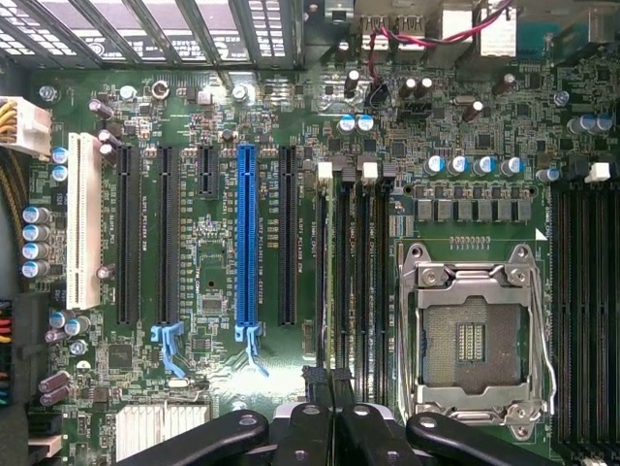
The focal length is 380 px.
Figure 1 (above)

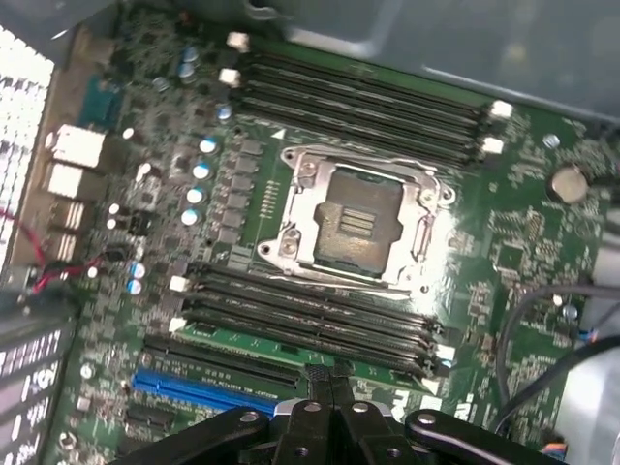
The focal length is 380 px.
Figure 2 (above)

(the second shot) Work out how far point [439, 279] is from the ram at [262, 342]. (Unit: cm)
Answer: 10.7
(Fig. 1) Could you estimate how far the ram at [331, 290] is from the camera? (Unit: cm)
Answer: 19.6
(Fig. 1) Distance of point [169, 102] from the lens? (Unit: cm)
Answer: 19.9
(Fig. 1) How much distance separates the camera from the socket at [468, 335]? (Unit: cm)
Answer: 19.7
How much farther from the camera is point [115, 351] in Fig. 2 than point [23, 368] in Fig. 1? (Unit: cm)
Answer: 4.2
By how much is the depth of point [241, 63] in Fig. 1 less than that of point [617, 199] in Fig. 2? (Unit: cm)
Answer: 2.9
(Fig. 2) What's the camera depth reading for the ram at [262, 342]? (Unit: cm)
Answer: 20.3
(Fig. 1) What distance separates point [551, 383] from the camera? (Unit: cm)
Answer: 19.6
